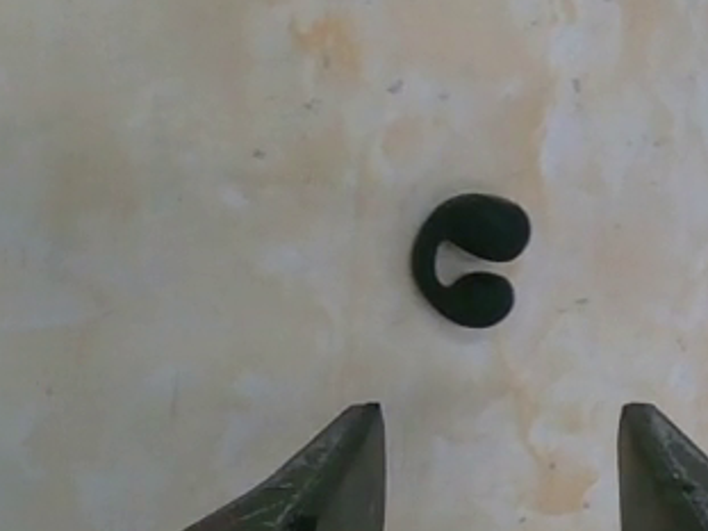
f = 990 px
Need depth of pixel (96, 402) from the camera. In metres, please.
0.167
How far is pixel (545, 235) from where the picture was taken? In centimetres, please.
21.3
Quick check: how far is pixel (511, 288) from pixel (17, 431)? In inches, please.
3.8
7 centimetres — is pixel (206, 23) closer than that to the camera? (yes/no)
No
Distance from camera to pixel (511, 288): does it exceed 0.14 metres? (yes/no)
Yes
